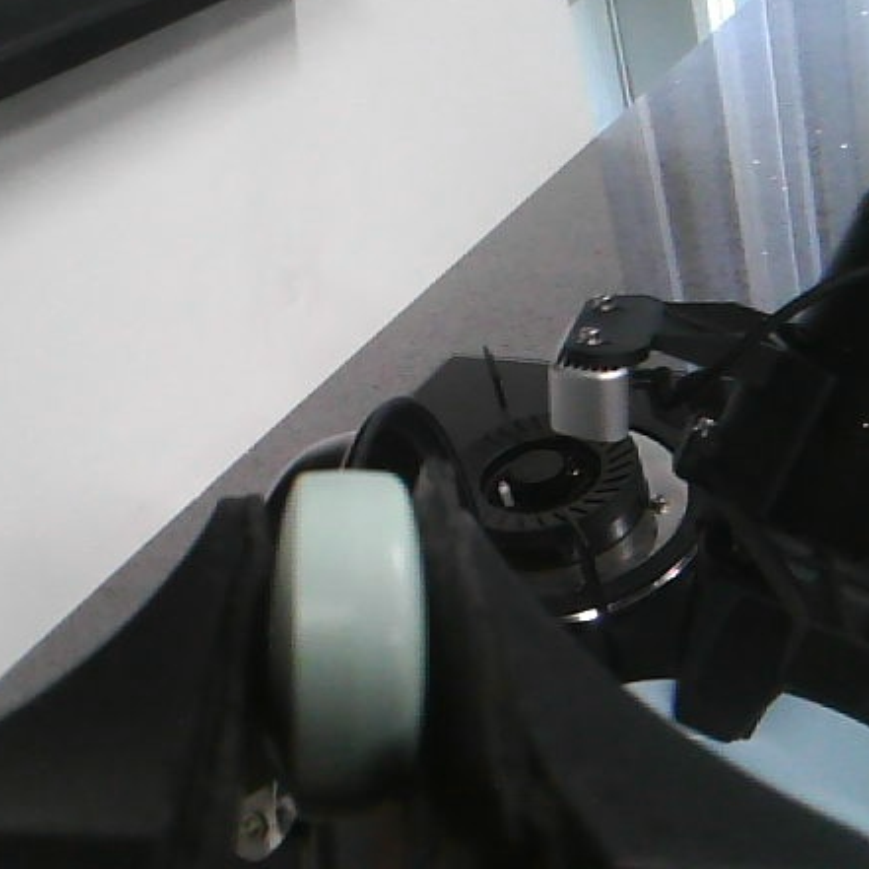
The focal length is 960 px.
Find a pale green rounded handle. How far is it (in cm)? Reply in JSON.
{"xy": [347, 643], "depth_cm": 8.9}
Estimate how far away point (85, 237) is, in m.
0.614
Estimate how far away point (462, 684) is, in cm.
8.4
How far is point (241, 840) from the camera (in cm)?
9.3
